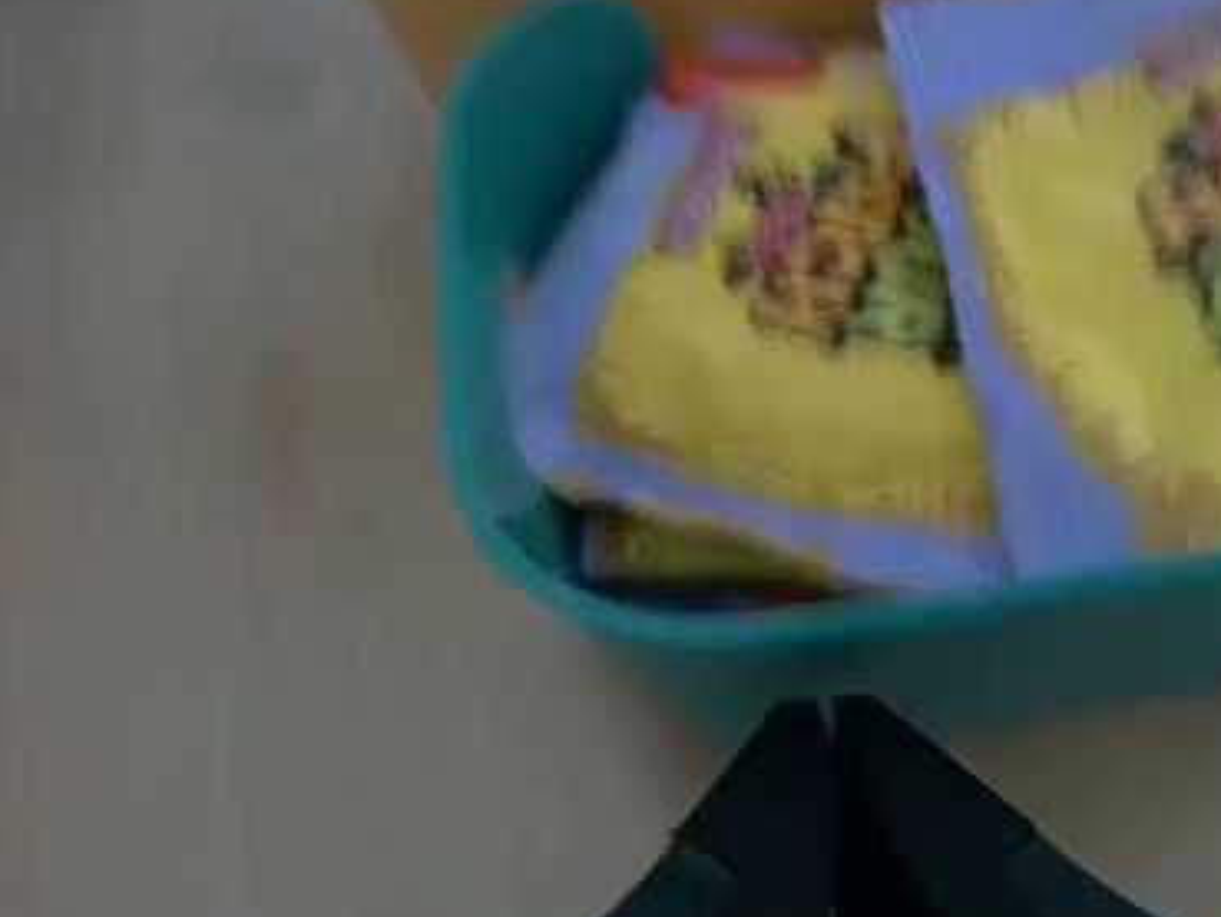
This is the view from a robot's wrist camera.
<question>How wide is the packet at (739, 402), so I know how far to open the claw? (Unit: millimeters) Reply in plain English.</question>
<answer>roughly 51 mm</answer>
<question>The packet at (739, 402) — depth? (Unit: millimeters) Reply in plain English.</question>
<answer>Approximately 120 mm.</answer>
